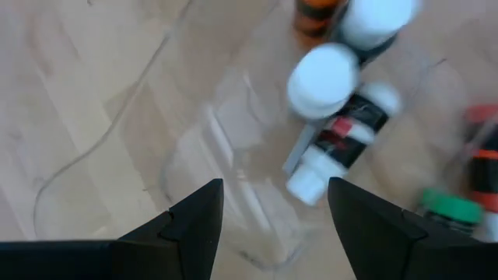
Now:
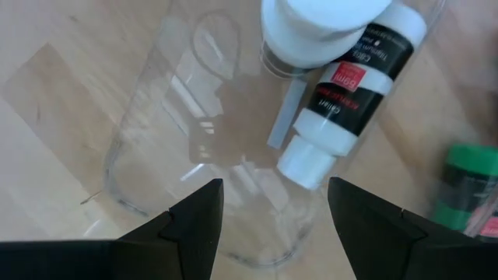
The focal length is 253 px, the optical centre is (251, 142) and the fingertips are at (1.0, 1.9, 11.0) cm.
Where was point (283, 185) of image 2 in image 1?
[291, 203]
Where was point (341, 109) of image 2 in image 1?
[336, 149]
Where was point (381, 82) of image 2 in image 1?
[364, 135]
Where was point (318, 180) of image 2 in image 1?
[316, 199]
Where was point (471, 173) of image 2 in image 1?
[438, 212]
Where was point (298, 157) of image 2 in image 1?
[303, 180]
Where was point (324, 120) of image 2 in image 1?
[324, 155]
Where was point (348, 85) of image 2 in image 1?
[340, 133]
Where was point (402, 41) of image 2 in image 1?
[379, 110]
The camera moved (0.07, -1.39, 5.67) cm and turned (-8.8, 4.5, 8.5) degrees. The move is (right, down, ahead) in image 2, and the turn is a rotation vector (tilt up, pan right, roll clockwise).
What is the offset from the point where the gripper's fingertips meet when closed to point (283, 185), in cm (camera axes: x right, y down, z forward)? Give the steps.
Same point in image 1: (291, 203)
Lens distortion: small
Without the rotation = (291, 203) rotated by (8.8, -4.5, -8.5) degrees = (276, 158)
Shift in y = 158 - 185 = -27 px
Pixels from centre = 158 - 142 = 16 px
Depth = (focal length * move down - pixels from centre * move ahead) / shift = (253 * (-1.39) - 16 * 5.67) / (-27) = (-351.67 - 90.72) / (-27) = -442.39 / (-27) = 16.4 cm
Right of the camera = (x - centre x) * depth / focal length = (283 - 251) * 16.4 / 253 = 2.1 cm
Down from the camera = (y - centre y) * depth / focal length = (185 - 142) * 16.4 / 253 = 2.8 cm
Offset = (right, down, depth) - fingertips = (2.1, 2.8, 16.4) - (1.0, 1.9, 11.0) = (1.1, 0.9, 5.4) cm
Is that point where the fingertips would close? no
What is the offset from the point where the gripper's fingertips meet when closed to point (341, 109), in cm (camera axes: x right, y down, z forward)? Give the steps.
Same point in image 1: (336, 149)
Lens distortion: small
Without the rotation = (336, 149) rotated by (8.8, -4.5, -8.5) degrees = (312, 99)
Shift in x = 312 - 341 = -29 px
Pixels from centre = 312 - 251 = 61 px
Depth = (focal length * move right - pixels from centre * move ahead) / shift = (253 * 0.07 - 61 * 5.67) / (-29) = (17.71 - 345.87) / (-29) = -328.16 / (-29) = 11.3 cm
Right of the camera = (x - centre x) * depth / focal length = (341 - 251) * 11.3 / 253 = 4.0 cm
Down from the camera = (y - centre y) * depth / focal length = (109 - 142) * 11.3 / 253 = -1.5 cm
Offset = (right, down, depth) - fingertips = (4.0, -1.5, 11.3) - (1.0, 1.9, 11.0) = (3.0, -3.4, 0.3) cm
Is that point where the fingertips would close? no
